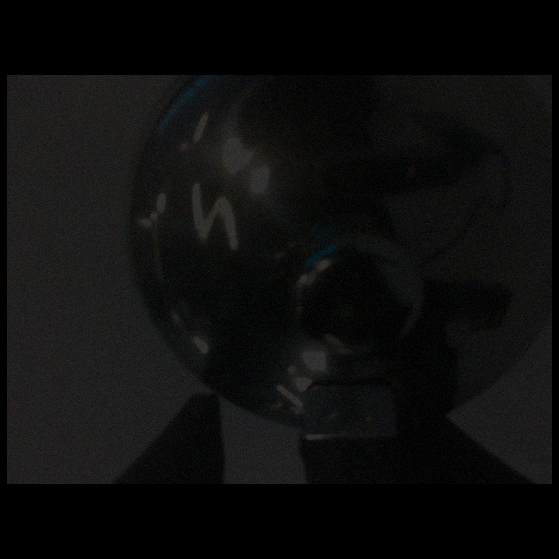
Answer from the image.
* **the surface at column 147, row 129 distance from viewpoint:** 17.0cm.
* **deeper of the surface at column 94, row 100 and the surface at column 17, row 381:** The surface at column 17, row 381.
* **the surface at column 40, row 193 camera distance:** 18.3cm.
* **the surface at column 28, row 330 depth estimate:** 20.4cm.
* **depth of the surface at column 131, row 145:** 17.5cm.
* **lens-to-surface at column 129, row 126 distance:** 17.3cm.
